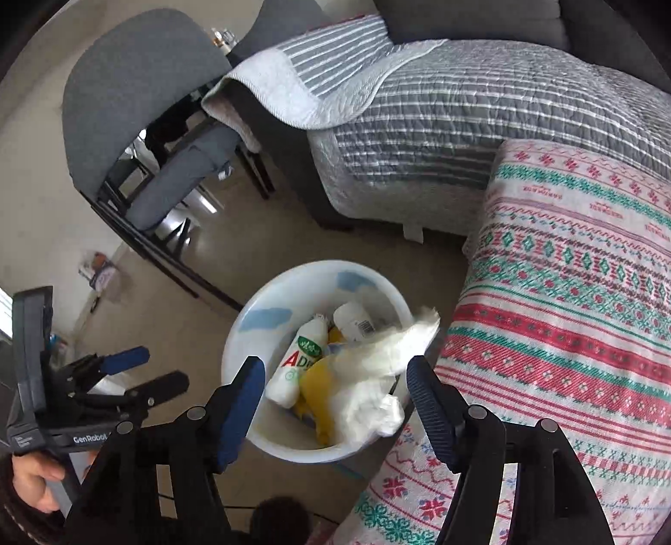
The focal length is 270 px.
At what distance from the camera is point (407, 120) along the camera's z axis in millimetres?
327

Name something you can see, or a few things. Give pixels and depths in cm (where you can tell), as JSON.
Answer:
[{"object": "patterned table", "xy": [583, 316]}, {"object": "bottle", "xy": [298, 362], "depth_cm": 27.3}]

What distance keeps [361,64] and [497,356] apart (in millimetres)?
668

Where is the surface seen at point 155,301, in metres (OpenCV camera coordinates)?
(-0.886, 0.127, 1.086)

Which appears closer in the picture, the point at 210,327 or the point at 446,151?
the point at 446,151

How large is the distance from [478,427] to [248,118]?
2.124 ft

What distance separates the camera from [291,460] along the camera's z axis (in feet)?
0.54

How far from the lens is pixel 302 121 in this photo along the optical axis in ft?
1.35

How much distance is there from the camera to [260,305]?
0.27 metres

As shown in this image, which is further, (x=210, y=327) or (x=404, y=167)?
(x=210, y=327)

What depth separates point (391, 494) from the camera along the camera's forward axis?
11.4 cm

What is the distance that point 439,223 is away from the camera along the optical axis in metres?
0.46

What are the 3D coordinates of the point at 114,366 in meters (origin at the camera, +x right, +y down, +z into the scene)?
(-0.214, 0.085, 0.178)

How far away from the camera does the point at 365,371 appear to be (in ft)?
0.56

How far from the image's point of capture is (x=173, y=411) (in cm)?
63.5

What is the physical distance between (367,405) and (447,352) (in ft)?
0.22
